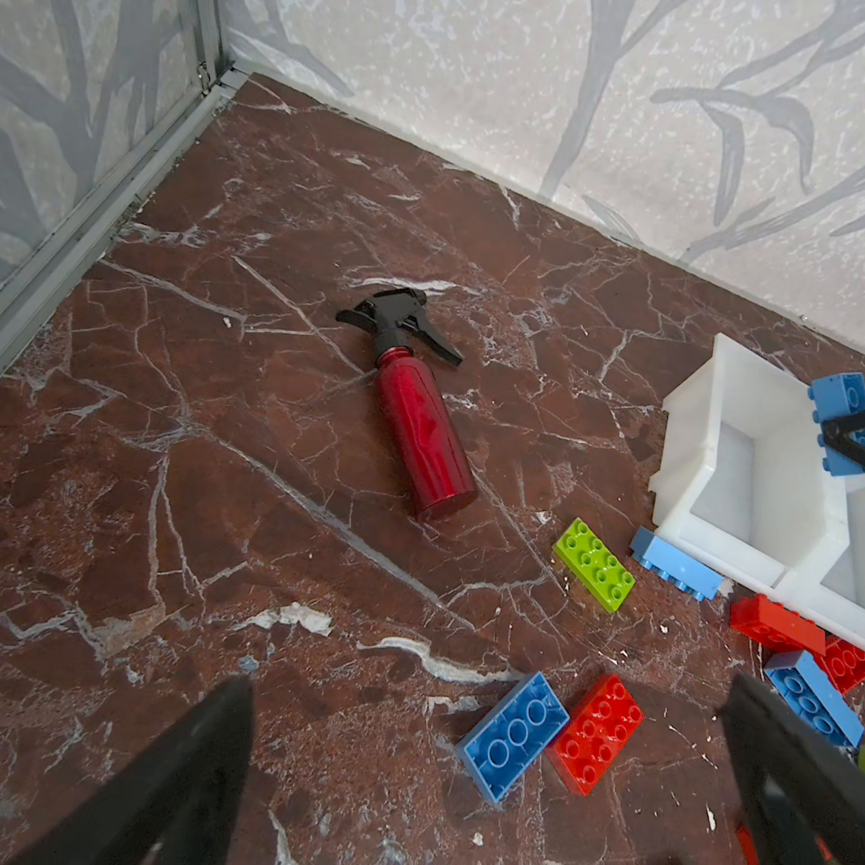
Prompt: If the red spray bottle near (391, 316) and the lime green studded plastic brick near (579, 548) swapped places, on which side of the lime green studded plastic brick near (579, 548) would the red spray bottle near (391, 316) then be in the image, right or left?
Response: right

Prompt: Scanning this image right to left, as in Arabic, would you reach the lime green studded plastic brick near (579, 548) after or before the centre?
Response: before

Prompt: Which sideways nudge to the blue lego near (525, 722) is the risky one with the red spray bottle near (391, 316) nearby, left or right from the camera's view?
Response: left

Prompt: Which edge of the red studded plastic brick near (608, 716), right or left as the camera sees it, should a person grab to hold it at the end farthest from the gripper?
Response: right

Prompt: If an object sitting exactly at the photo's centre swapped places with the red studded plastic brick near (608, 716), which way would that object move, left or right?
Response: right

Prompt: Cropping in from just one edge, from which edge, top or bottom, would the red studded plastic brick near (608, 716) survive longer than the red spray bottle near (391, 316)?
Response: top

